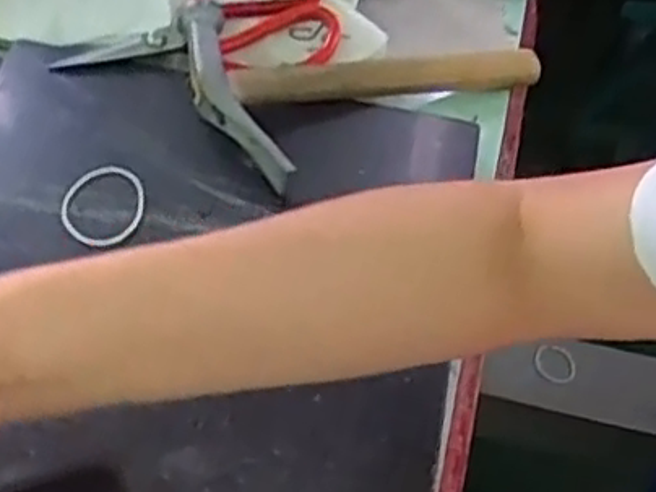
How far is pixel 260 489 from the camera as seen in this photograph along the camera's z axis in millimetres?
428

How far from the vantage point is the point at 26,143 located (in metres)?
0.55

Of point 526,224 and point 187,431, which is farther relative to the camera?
point 187,431

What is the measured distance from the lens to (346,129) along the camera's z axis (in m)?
0.58

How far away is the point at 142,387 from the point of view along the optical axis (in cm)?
34.8

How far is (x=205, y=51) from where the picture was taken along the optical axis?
574 millimetres

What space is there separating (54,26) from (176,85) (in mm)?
116

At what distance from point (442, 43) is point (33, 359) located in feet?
1.43

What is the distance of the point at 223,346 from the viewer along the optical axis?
36.0 cm

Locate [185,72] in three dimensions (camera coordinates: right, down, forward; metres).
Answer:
(-0.090, -0.110, 0.606)

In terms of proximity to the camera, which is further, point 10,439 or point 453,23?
point 453,23

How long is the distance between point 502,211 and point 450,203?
21mm

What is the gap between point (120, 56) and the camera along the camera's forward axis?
1.981 ft

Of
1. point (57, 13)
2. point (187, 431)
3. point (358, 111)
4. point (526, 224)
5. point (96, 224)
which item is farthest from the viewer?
point (57, 13)

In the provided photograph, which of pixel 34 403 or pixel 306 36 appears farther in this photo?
pixel 306 36

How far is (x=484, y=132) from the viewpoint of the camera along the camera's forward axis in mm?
606

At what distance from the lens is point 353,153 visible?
579mm

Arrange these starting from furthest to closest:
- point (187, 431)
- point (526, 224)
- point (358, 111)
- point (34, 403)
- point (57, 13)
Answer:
point (57, 13) > point (358, 111) > point (187, 431) > point (526, 224) > point (34, 403)

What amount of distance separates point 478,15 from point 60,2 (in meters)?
0.29

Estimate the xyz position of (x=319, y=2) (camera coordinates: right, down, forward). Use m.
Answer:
(-0.006, -0.160, 0.632)

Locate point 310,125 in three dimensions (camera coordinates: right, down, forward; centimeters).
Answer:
(-1.0, -7.3, 58.0)

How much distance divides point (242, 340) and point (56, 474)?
8.5 centimetres

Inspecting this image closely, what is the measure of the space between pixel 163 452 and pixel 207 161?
18.7cm
